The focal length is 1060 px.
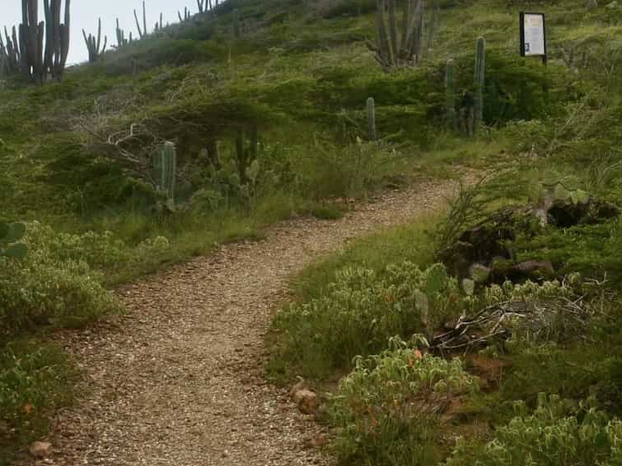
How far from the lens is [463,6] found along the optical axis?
99.1 ft

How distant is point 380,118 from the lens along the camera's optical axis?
13154 millimetres

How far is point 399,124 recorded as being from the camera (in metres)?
13.3

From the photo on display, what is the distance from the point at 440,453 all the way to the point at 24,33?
1788 centimetres

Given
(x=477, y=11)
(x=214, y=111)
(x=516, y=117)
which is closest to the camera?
(x=214, y=111)

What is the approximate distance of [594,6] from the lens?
2796 centimetres

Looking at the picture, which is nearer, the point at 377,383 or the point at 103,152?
the point at 377,383

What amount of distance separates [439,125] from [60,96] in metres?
6.60

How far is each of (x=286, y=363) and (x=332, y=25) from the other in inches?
913

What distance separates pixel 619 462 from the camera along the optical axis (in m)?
3.90

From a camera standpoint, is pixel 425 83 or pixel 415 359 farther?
pixel 425 83

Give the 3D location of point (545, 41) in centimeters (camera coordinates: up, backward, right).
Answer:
(320, -1717, 389)

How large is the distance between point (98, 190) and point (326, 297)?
4416 millimetres

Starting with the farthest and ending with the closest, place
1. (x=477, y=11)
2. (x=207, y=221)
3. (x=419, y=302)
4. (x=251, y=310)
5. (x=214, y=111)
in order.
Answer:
(x=477, y=11) > (x=214, y=111) > (x=207, y=221) > (x=251, y=310) > (x=419, y=302)

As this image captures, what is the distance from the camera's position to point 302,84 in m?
12.8

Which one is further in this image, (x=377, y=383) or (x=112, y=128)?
(x=112, y=128)

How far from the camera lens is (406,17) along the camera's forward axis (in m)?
19.5

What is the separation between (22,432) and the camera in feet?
17.8

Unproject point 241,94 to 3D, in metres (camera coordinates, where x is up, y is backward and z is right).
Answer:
(1.51, -11.69, -0.74)

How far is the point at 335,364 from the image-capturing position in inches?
241

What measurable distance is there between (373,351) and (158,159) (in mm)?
4872

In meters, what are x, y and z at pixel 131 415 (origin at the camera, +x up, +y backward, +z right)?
(-0.92, -5.72, -0.88)

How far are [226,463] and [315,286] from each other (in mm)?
2528
